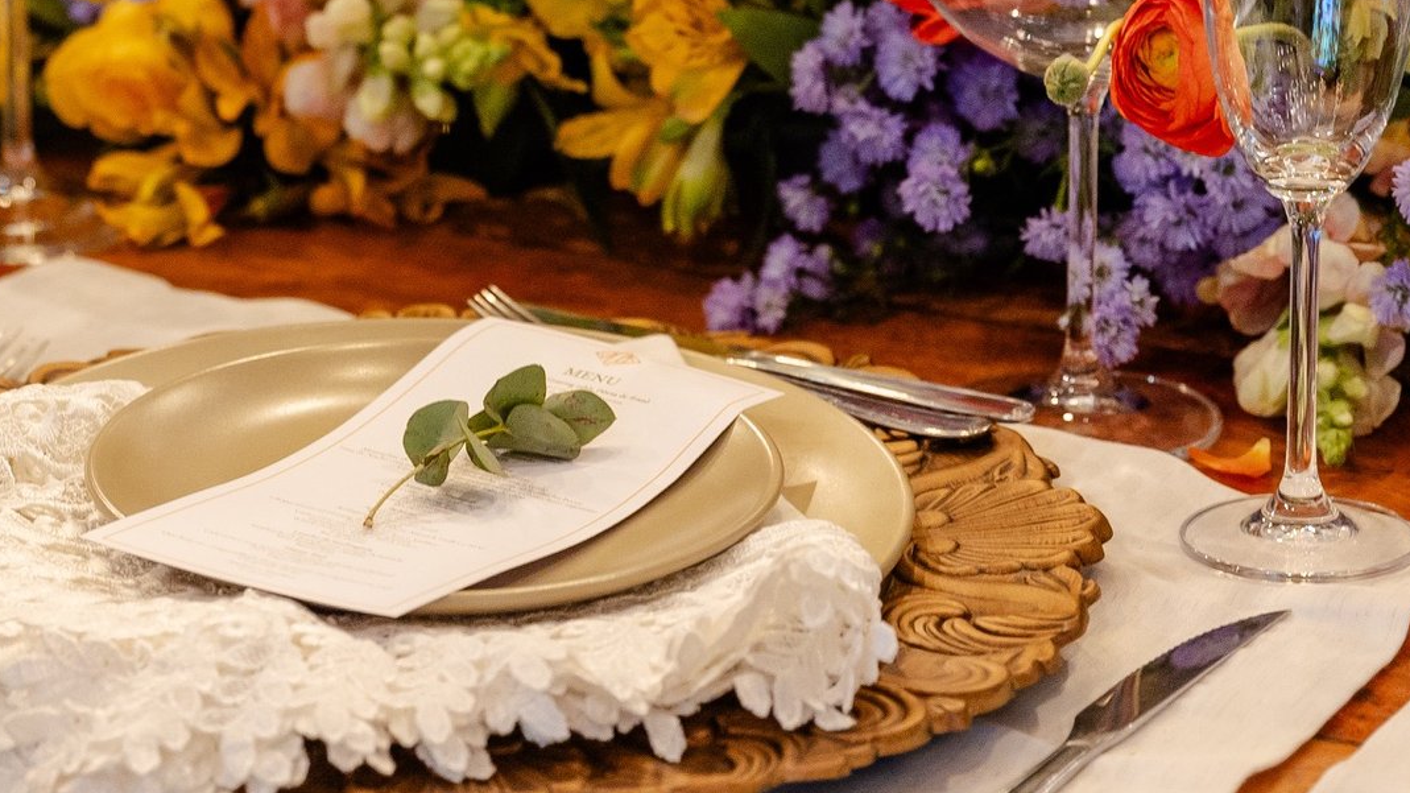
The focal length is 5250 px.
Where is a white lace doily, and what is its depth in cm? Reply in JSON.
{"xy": [257, 670], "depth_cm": 125.2}
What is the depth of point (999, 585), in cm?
131.7
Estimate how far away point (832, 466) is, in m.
1.35
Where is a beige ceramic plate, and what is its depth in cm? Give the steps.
Position in the image: (392, 347)
Opposite edges: (75, 380), (913, 512)
Span in pixels = sqrt((913 - 75)^2 + (512 - 380)^2) = 848 px
Physical span ≈ 22.0 cm
Depth = focal length * physical span / span in pixels = 5250 * 22.0 / 848 = 136.2 cm
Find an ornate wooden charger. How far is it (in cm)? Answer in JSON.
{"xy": [930, 684], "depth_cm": 126.7}
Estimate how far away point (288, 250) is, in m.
1.63
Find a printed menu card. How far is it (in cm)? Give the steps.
Position in the image: (475, 506)
Opposite edges: (92, 539), (759, 387)
Span in pixels = sqrt((759 - 92)^2 + (539 - 387)^2) = 684 px
Physical span ≈ 17.1 cm
Depth = focal length * physical span / span in pixels = 5250 * 17.1 / 684 = 131.3 cm
